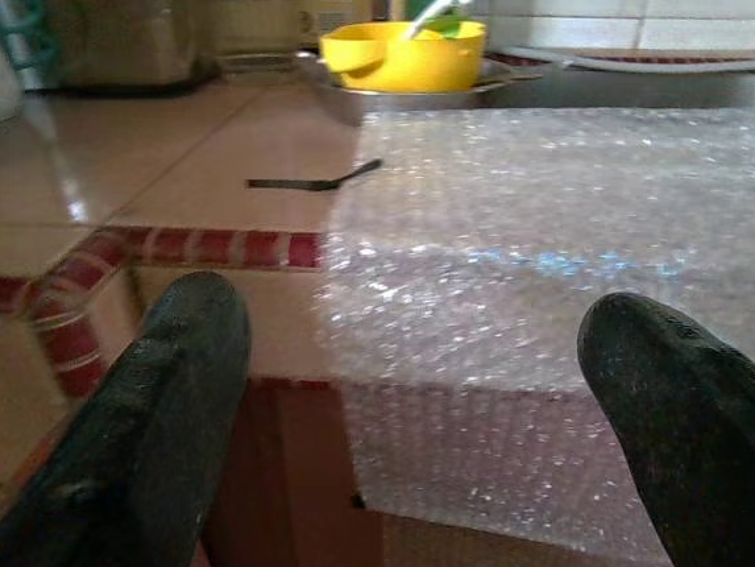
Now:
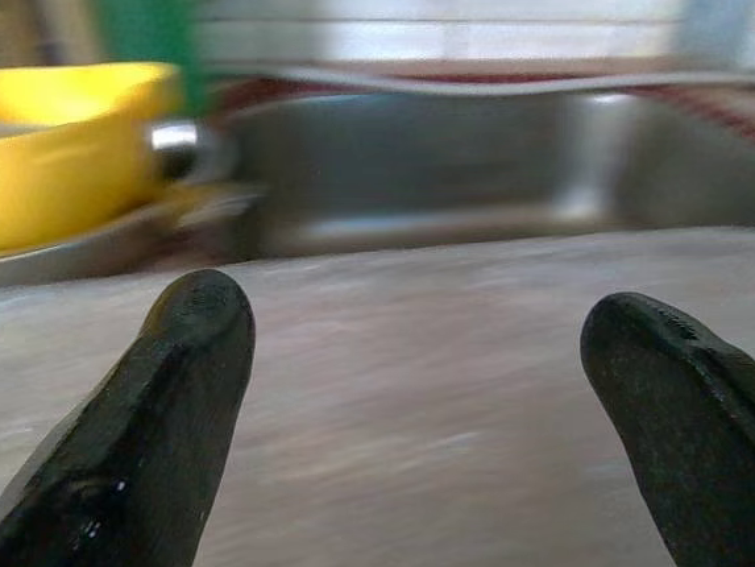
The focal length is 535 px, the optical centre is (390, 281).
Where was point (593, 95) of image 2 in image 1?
out of view
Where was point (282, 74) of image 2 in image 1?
[511, 52]
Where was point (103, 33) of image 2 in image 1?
[409, 11]
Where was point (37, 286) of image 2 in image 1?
[432, 114]
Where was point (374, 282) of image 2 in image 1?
[616, 120]
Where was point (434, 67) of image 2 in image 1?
[621, 53]
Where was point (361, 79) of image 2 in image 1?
[564, 57]
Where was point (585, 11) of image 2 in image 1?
out of view
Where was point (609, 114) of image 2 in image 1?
out of view
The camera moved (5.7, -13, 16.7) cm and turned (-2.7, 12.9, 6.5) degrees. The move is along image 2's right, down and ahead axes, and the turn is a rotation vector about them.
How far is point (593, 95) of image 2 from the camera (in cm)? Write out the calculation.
Match in image 1: out of view, so can't triangulate
Depth by eye ~ 52.4 cm
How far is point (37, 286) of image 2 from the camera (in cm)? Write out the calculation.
Match in image 1: (432, 114)
Lens distortion: small
Without the rotation = (432, 114) rotated by (2.7, -12.9, -6.5) degrees = (289, 87)
Disparity in x = 289 - 37 = 252 px
Pixels from centre = 289 - 390 = -101 px
Depth = (focal length * move right - pixels from centre * move ahead) / disparity = (535 * 5.7 - (-101) * 16.7) / 252 = (3049.5 - (-1686.7)) / 252 = 4736.2 / 252 = 18.8 cm
